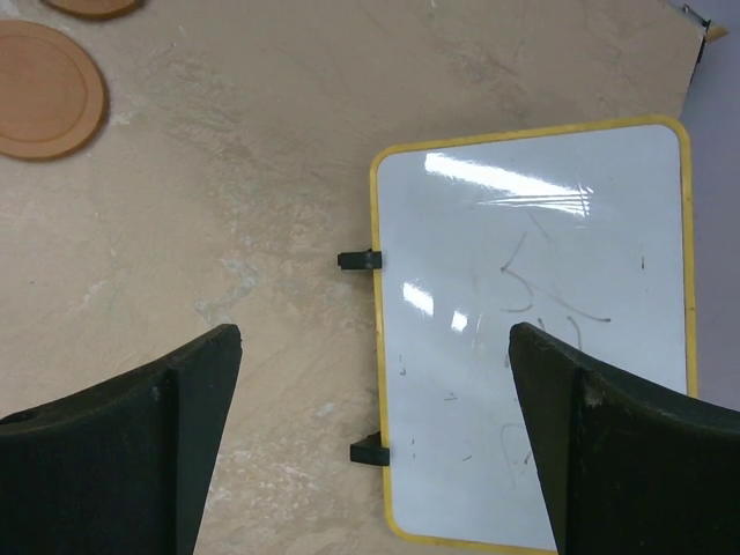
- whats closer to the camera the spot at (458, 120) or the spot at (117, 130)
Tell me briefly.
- The spot at (117, 130), by the look of it.
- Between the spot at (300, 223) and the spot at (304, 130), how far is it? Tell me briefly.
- I'd say 74 mm.
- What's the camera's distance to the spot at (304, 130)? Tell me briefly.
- About 355 mm from the camera.
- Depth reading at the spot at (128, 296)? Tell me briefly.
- Close to 318 mm.
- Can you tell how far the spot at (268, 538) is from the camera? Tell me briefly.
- Roughly 347 mm from the viewpoint.
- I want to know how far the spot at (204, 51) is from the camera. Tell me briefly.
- The depth is 333 mm.
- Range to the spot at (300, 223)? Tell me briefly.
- Its depth is about 354 mm.
